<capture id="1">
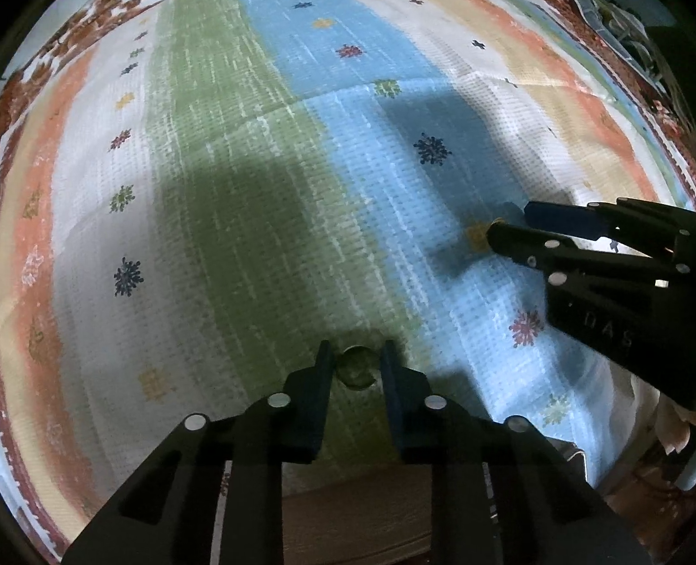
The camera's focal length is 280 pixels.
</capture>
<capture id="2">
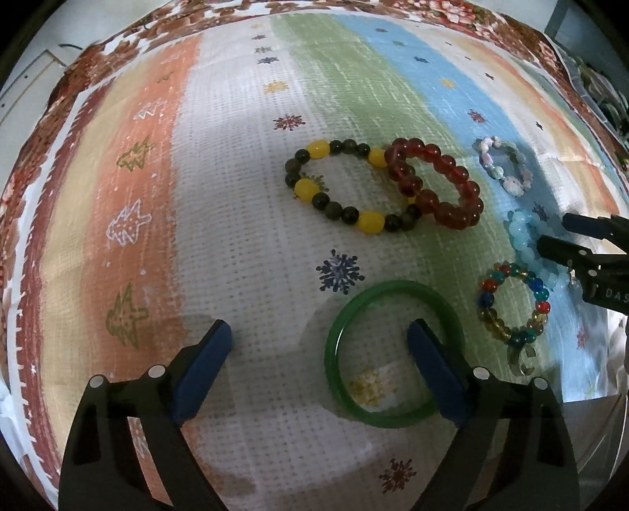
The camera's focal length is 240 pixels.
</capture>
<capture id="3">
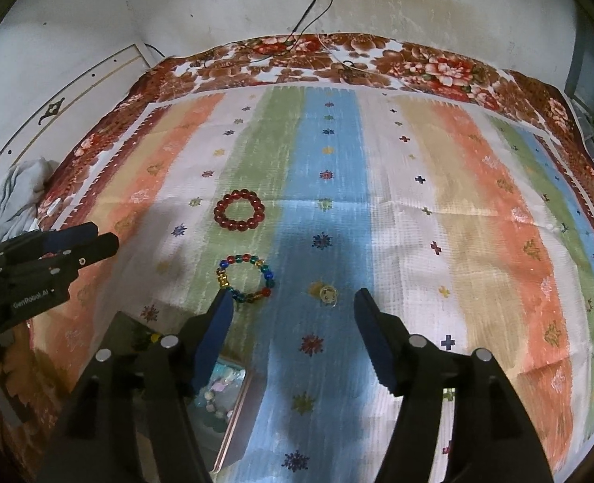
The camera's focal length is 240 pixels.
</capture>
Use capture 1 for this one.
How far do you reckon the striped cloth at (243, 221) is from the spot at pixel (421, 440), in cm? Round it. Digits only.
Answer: 12
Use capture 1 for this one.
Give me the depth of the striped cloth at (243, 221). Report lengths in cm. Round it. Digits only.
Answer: 13
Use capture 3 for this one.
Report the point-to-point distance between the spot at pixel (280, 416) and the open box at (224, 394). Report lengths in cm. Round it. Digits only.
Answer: 6
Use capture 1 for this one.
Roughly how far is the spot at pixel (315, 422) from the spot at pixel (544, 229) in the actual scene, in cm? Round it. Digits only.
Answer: 16
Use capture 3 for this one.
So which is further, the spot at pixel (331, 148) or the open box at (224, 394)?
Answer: spot at pixel (331, 148)
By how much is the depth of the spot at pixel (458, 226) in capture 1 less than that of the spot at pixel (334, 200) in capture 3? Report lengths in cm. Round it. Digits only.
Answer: 18
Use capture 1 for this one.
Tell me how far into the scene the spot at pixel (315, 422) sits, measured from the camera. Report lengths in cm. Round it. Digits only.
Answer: 7
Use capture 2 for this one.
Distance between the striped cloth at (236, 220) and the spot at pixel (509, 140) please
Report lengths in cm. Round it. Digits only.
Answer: 26
